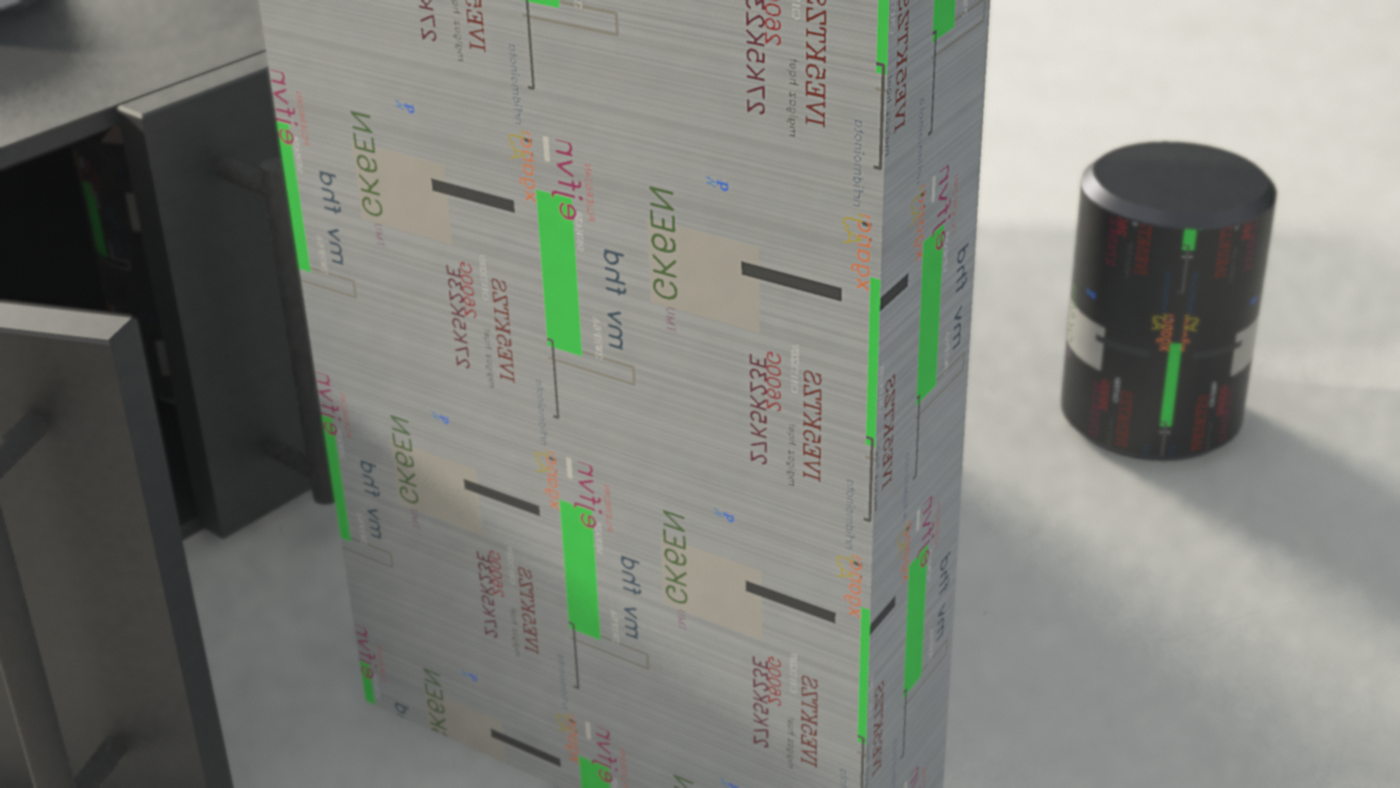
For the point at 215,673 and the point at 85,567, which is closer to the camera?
the point at 85,567

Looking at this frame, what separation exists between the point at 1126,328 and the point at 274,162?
32.4 cm

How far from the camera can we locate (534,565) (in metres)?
0.55

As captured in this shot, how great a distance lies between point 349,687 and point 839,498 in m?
0.24

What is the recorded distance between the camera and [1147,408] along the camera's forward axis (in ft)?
2.39

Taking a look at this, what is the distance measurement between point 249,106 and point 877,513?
30.2 centimetres

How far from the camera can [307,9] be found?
1.616 feet

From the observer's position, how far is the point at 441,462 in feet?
1.80

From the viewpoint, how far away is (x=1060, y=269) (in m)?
0.89

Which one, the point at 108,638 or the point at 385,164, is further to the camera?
the point at 108,638

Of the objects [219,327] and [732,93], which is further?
[219,327]

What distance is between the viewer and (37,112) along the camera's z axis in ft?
2.04

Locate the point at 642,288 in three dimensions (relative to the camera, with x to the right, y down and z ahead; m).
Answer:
(-0.015, -0.027, 0.473)

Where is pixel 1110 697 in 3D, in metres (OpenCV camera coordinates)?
(0.138, 0.102, 0.623)

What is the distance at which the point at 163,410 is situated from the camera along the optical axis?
0.78 m

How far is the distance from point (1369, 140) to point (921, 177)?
0.65m

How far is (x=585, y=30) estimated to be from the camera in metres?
0.45
